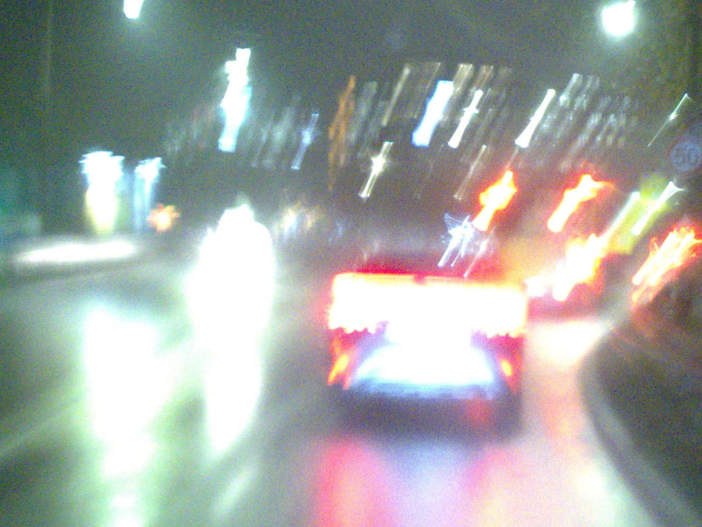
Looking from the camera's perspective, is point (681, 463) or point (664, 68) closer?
point (681, 463)

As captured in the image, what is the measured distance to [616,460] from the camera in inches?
453

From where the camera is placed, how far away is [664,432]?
12056 mm

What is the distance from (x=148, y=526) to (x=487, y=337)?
500cm

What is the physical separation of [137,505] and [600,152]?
44.2 ft

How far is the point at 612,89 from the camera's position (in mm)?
21302

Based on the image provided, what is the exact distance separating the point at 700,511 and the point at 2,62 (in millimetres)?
32270

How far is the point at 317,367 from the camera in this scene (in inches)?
494

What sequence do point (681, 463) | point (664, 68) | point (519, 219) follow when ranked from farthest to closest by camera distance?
point (519, 219) → point (664, 68) → point (681, 463)

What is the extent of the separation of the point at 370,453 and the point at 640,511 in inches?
146

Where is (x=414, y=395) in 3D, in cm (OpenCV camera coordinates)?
(52, 107, 1248)

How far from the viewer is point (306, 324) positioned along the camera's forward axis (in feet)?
40.9

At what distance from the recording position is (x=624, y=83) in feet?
85.0

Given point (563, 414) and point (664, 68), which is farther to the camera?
point (664, 68)

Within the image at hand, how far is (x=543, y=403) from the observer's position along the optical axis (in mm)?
12402

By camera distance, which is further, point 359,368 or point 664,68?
point 664,68

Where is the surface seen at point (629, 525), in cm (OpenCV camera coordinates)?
(160, 150, 879)

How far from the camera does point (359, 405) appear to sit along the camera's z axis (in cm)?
1257

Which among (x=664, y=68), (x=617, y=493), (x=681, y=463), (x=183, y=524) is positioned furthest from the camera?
(x=664, y=68)

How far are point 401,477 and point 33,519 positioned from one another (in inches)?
113

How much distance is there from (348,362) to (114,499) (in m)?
3.67

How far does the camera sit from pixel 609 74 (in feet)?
69.8

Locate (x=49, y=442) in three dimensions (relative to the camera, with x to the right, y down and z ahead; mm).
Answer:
(-2261, 1329, 11456)
